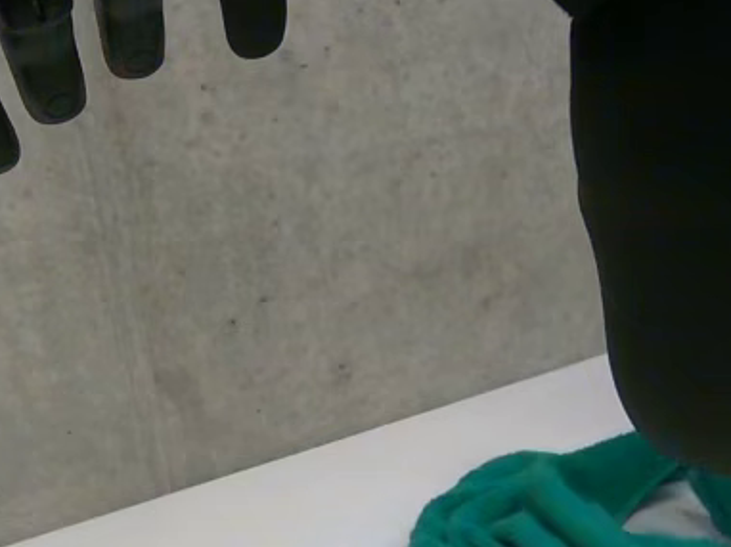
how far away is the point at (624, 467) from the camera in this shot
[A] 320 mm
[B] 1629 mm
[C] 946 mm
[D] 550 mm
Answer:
[D]
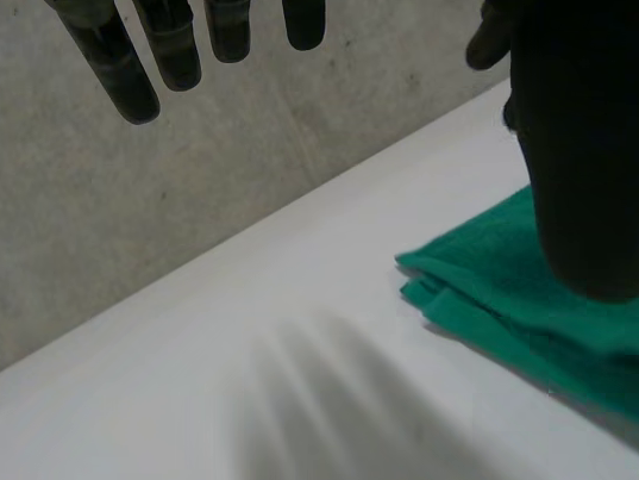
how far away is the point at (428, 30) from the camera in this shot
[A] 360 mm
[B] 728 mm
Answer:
[B]
